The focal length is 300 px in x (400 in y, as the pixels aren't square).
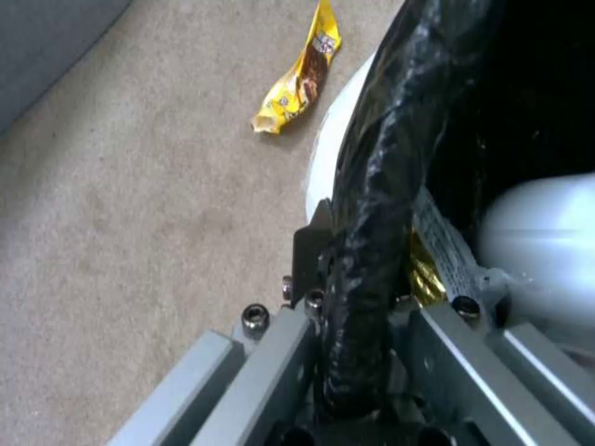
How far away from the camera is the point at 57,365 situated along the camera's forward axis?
1.315 ft

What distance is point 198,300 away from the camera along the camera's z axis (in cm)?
40.8

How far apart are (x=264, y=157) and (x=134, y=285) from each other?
0.230 meters

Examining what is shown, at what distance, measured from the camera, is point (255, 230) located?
1.396 ft

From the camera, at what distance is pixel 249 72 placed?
0.498 meters

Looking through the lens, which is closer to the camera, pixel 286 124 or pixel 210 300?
pixel 210 300

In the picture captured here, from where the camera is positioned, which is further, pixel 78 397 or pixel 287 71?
pixel 287 71

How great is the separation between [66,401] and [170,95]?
0.363 meters

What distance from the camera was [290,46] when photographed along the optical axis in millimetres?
504

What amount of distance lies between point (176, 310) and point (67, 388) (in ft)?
0.519

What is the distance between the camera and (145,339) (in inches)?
15.75

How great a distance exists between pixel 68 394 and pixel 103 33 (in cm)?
46.1

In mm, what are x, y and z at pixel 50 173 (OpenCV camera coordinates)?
(-396, -62, 481)

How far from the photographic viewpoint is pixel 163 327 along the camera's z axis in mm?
402

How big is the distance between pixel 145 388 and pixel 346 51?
471 mm

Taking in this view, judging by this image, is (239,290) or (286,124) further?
(286,124)

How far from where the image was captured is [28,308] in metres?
0.425

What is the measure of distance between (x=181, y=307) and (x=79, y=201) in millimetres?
219

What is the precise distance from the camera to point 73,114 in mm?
508

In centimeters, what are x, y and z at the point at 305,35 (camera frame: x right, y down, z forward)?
(1.5, -23.9, 50.7)

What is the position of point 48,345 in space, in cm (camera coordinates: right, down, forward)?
(-34.0, 12.4, 40.9)
